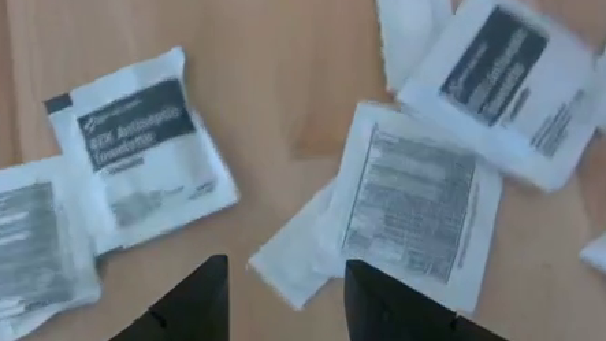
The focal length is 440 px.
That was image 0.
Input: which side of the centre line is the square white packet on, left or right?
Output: left
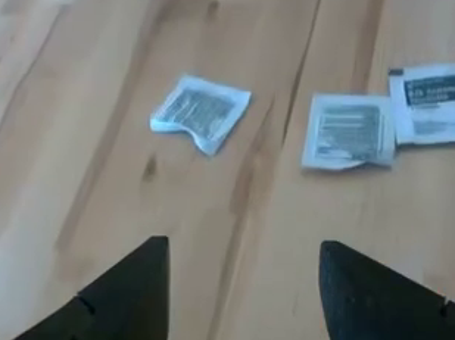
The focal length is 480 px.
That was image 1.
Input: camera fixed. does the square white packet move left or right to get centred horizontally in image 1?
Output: left
